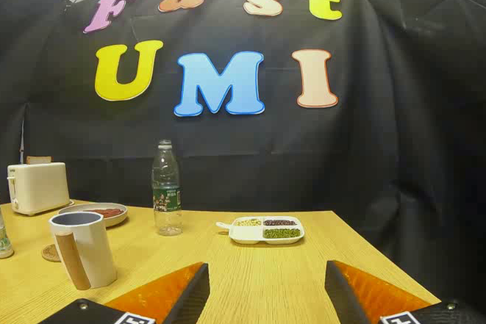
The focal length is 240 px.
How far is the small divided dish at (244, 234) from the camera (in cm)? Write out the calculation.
True size ≈ 15.0 cm
Edges: (228, 230), (304, 230)
Size in the image = 304 - 228 = 76 px
Distance from the camera = focal length · true size / size in the image = 240 · 15.0 / 76 = 47.4 cm
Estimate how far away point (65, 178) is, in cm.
58.9
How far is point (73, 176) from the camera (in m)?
0.748
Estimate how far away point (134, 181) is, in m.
0.809
